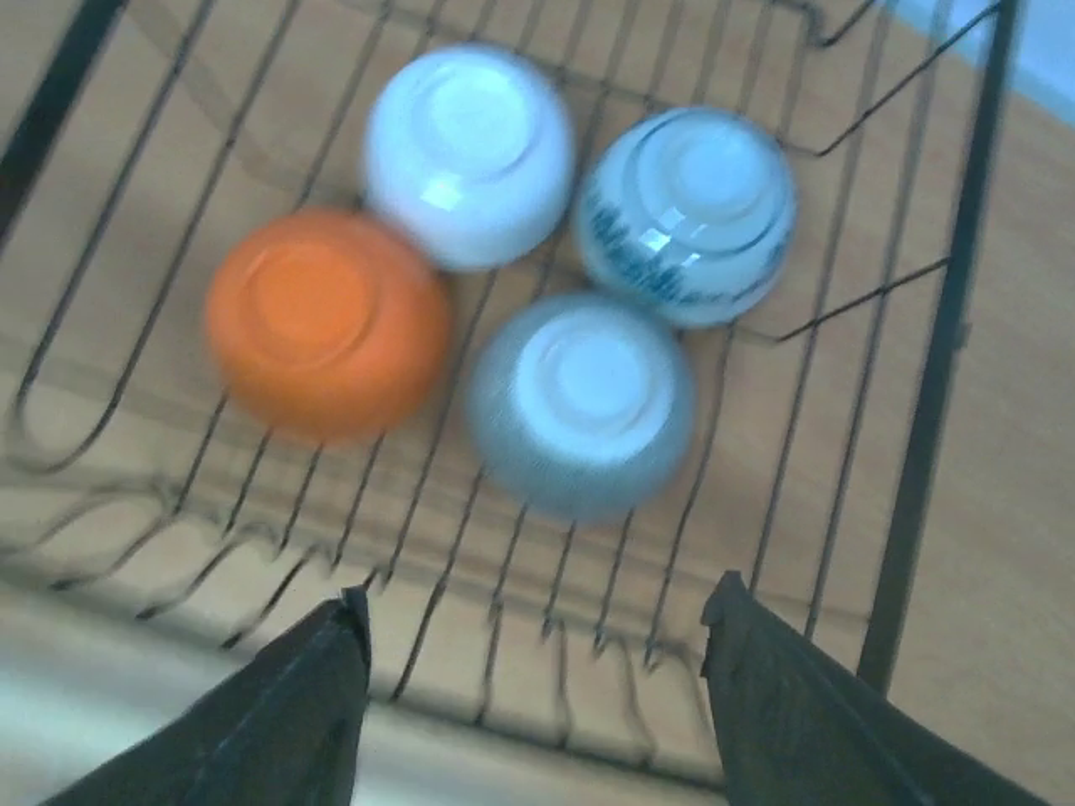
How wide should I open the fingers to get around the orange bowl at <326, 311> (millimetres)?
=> 106 mm
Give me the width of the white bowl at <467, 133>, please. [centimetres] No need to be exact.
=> 10 cm
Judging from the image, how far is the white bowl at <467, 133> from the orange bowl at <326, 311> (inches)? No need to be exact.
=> 4 in
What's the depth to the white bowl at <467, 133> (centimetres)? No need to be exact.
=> 31 cm
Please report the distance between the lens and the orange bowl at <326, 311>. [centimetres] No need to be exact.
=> 28 cm
